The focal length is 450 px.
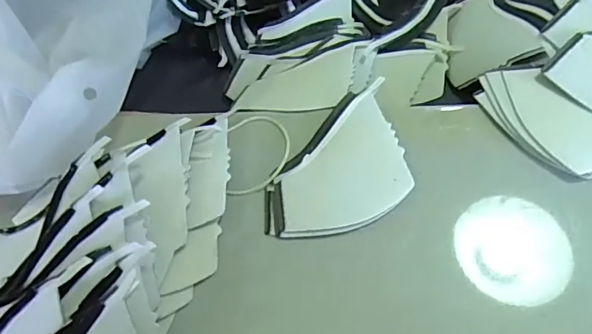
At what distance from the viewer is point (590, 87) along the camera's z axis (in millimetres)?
253

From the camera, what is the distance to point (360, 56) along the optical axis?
0.324 meters

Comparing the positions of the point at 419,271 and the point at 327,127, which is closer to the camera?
the point at 419,271

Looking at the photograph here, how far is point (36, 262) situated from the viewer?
0.211m

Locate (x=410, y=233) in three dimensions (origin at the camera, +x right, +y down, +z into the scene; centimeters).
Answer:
(6.1, 3.5, 23.9)

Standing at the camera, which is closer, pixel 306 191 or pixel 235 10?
pixel 306 191

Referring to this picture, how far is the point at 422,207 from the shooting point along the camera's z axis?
244mm

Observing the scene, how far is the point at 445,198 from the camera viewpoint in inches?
9.69

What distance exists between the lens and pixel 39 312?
0.194 metres

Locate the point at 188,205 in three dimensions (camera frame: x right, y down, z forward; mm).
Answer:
(-58, 21, 245)

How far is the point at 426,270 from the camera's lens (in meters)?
0.231

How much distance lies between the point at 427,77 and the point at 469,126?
0.240 feet

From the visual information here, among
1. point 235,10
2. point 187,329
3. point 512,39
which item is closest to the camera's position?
point 187,329

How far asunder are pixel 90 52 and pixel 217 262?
0.134 meters

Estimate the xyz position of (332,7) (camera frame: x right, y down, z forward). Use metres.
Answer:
(0.029, -0.127, 0.360)

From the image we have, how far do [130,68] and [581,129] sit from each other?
0.841ft

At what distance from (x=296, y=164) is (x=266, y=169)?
18mm

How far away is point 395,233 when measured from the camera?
240 millimetres

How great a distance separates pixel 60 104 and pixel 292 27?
186 millimetres

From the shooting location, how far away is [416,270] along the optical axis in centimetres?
23.2

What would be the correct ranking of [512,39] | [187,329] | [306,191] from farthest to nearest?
[512,39], [306,191], [187,329]

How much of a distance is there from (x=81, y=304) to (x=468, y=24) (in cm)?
30.2

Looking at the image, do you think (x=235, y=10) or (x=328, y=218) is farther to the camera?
(x=235, y=10)
